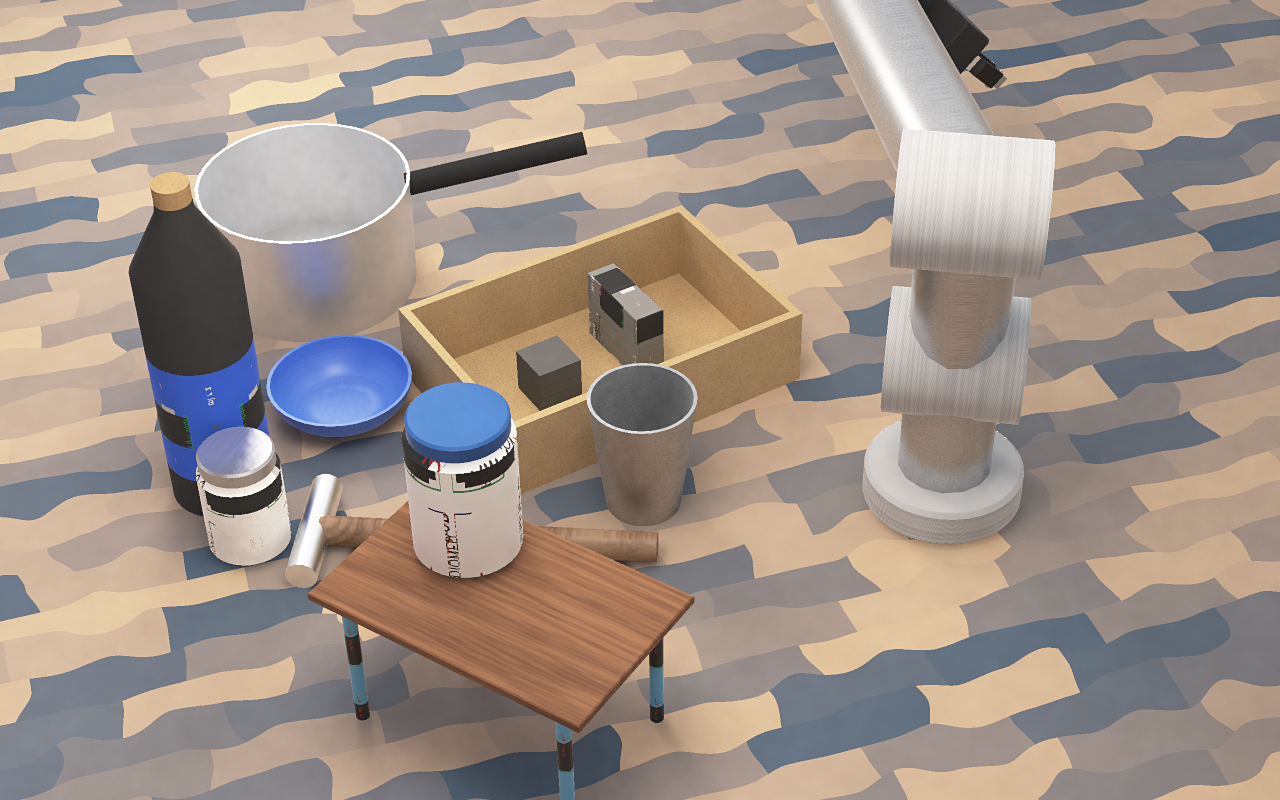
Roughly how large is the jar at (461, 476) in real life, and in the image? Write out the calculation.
True size ≈ 14.2 cm
Edge pixels: (455, 383), (468, 577)
Size in pixels = sqrt((468 - 455)^2 + (577 - 383)^2) = 194 px
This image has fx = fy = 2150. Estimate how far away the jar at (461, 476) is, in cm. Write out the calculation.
Depth = focal length * true size / size in pixels = 2150 * 14.2 / 194 = 157.4 cm
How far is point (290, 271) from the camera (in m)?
1.95
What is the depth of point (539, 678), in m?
1.49
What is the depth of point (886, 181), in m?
2.19
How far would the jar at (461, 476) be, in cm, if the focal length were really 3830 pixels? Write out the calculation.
Depth = focal length * true size / size in pixels = 3830 * 14.2 / 194 = 280.3 cm
